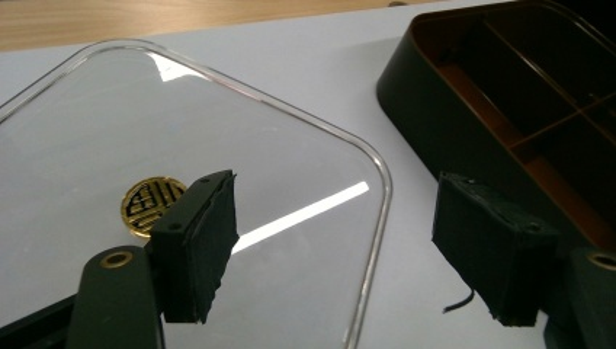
**distance camera the tray at x=452, y=122
Use a full sentence.**
The camera sees the tray at x=452, y=122 at a depth of 22.7 centimeters.

**which is nearer, the surface at x=61, y=233 or the surface at x=340, y=80
Use a full sentence.**
Between the surface at x=61, y=233 and the surface at x=340, y=80, the one more in the foreground is the surface at x=61, y=233.

**Give me the depth of the lid at x=291, y=146. Use a full sentence.**
From the lens, the lid at x=291, y=146 is about 23.4 centimeters away.

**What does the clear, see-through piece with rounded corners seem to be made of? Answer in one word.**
Plastic

**How much distance separates the camera from the small gold emblem at x=151, y=204? Use a full sentence.**
The distance from the camera to the small gold emblem at x=151, y=204 is 16.0 centimeters.

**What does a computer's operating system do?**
It manages the computer's hardware and lets other programs run on it.

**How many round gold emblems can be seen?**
There is one round gold emblem.

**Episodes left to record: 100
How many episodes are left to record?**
There are 100 episodes left to record.

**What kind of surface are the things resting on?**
A pale, flat tabletop

